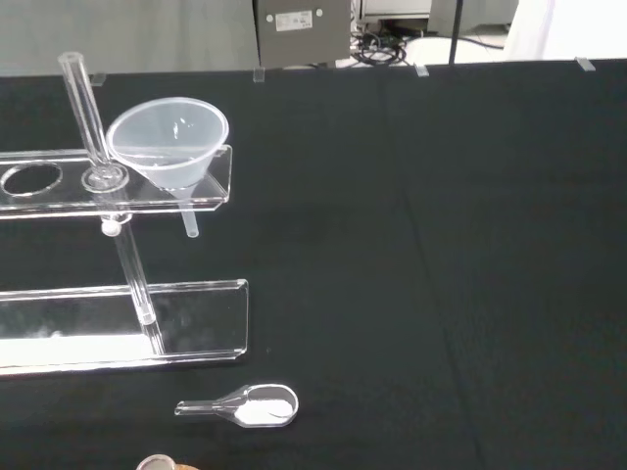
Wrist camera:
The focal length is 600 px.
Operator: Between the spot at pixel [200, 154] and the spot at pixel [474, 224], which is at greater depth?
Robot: the spot at pixel [474, 224]
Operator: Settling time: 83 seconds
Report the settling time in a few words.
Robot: 83 seconds
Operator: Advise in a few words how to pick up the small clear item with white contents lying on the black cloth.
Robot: Grip the narrow end, keeping it level.
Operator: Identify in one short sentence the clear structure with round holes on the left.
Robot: It is a clear plastic rack or stand.
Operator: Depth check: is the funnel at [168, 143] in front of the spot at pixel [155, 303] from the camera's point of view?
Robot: yes
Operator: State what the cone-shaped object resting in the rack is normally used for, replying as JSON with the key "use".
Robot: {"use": "guiding liquids or powders into narrow openings"}
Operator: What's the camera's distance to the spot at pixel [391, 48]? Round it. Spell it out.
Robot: ninety inches
